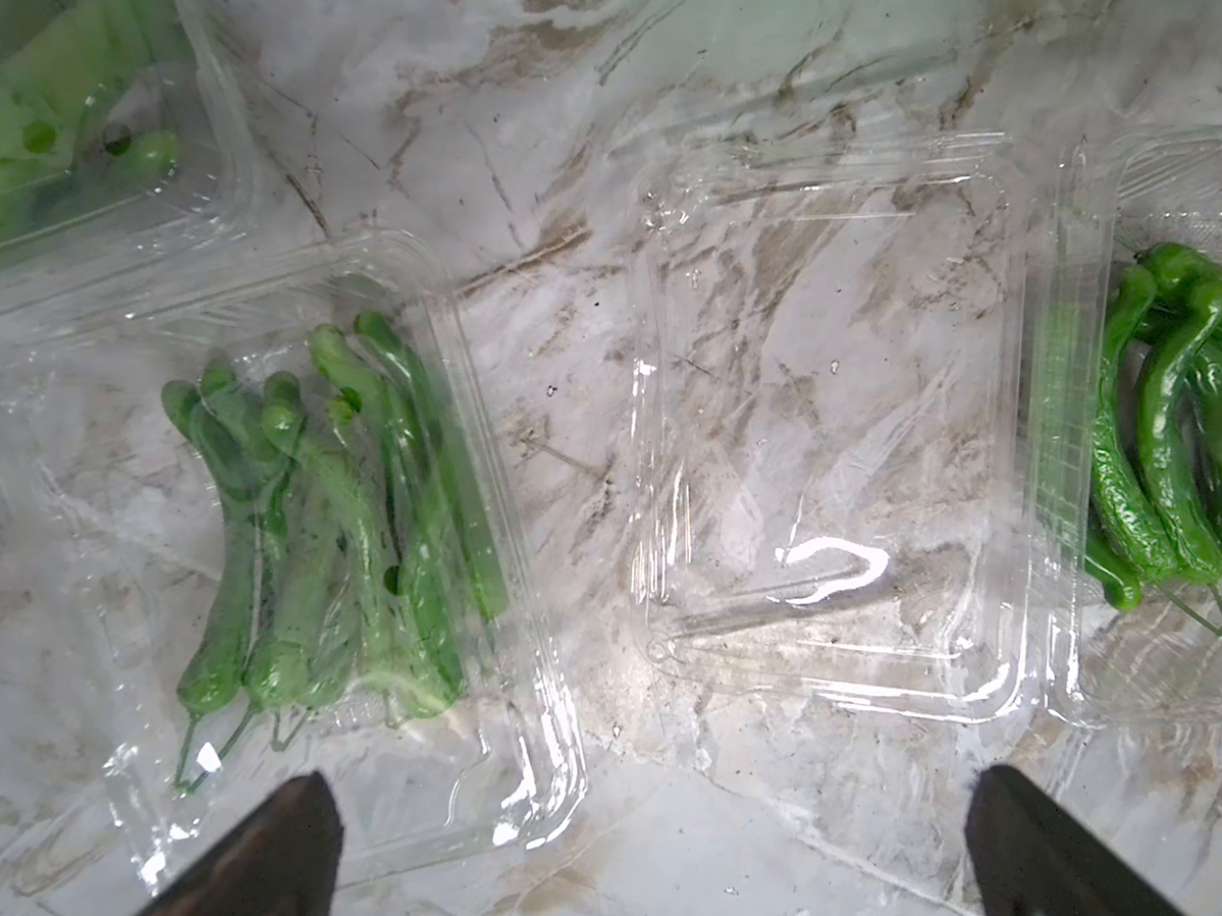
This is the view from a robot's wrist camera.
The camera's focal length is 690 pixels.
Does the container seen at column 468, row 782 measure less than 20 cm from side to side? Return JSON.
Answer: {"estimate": true}
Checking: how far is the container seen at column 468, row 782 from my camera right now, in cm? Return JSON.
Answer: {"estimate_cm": 27}
